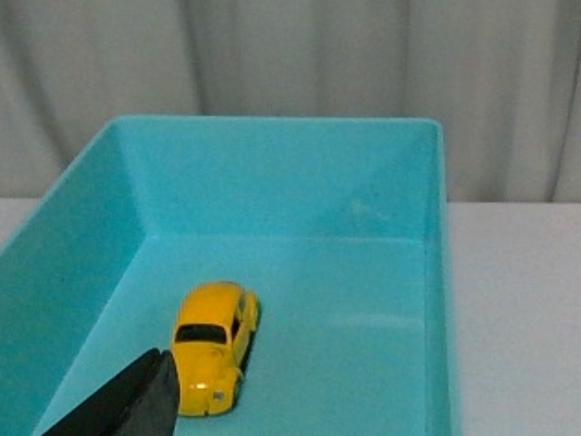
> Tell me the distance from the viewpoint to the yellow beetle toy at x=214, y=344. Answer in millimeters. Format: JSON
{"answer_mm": 402}
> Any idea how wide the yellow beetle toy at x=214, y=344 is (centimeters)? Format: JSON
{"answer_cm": 4.3}
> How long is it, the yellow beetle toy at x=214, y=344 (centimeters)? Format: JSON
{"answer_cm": 7.9}
